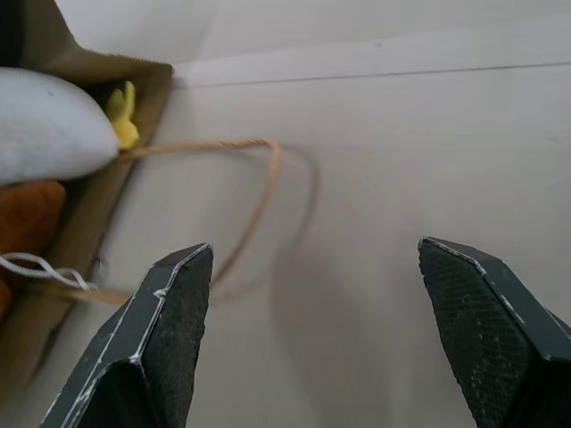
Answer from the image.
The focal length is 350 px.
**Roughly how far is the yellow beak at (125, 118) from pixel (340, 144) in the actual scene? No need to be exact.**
approximately 4 inches

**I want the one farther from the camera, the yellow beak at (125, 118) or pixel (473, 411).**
the yellow beak at (125, 118)

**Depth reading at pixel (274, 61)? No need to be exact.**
approximately 7 inches

